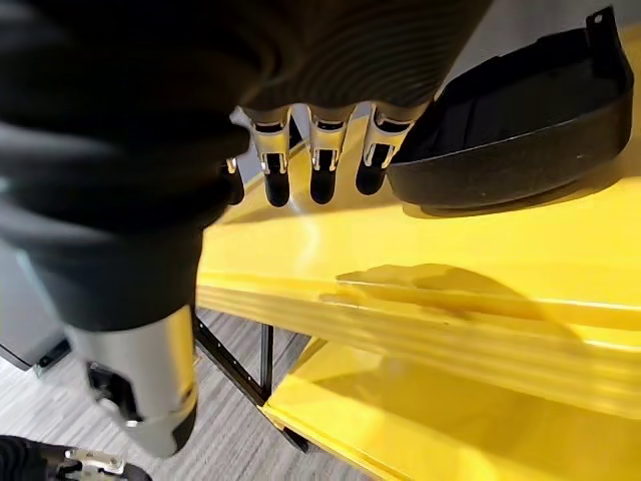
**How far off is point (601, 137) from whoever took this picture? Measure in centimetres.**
~18.6 centimetres

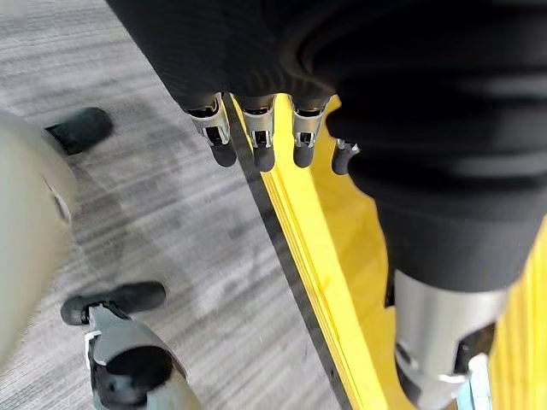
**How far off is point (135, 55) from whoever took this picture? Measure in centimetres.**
~56.7 centimetres

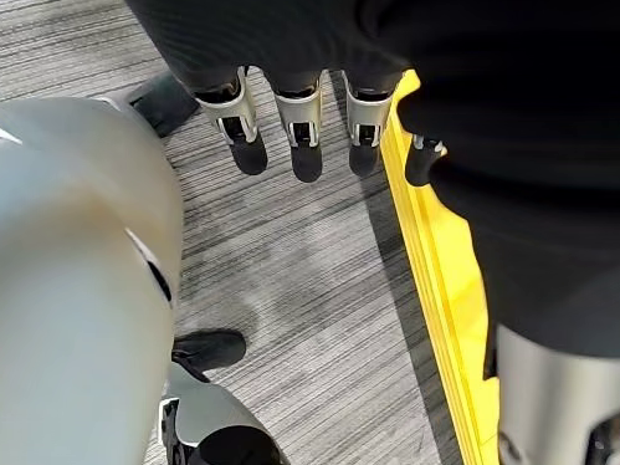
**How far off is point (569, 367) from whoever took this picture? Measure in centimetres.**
~6.2 centimetres

